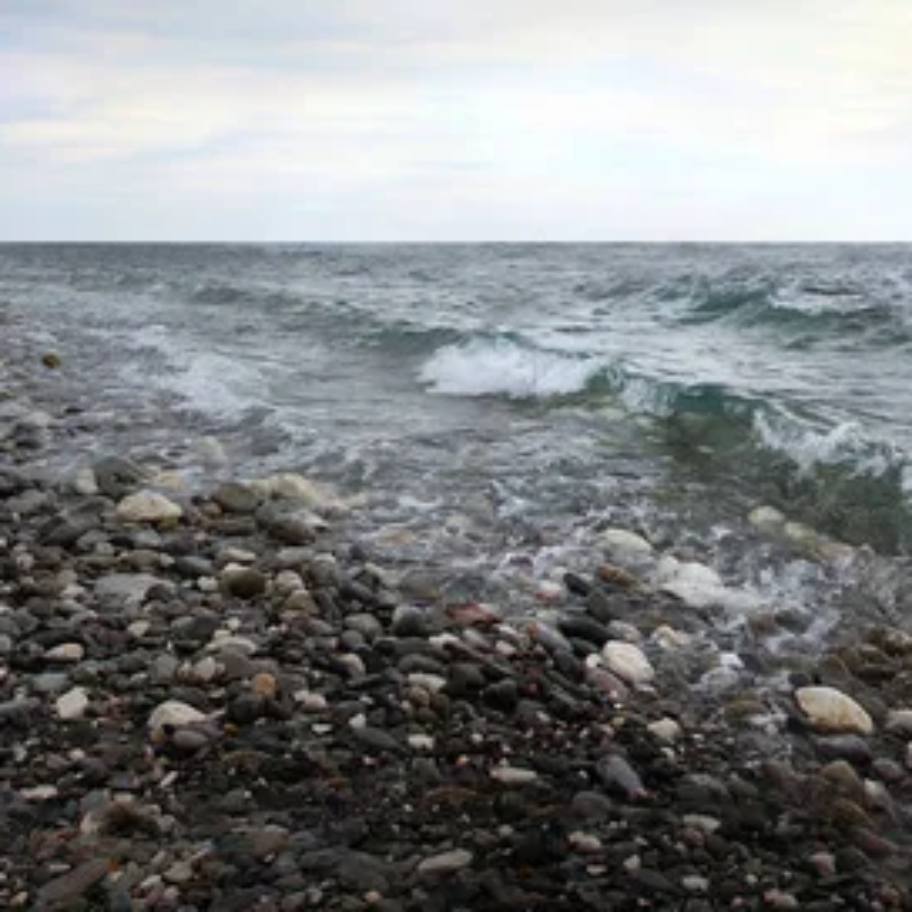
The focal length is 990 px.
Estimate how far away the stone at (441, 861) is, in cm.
284.4
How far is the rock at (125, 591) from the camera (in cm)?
464.5
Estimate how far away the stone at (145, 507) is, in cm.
582.4
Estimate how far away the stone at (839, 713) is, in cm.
392.4
